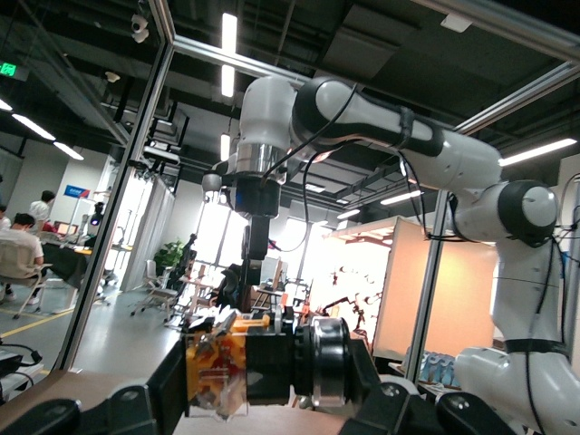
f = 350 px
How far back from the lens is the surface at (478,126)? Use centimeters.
128.9 centimeters from the camera.
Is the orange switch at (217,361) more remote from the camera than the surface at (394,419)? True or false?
True.
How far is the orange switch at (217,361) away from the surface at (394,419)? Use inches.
About 2.8 inches.
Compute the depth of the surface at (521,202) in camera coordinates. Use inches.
It's 23.1 inches away.
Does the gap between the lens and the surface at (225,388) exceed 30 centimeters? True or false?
False.
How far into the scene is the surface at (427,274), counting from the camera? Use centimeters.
About 138.3 centimeters.
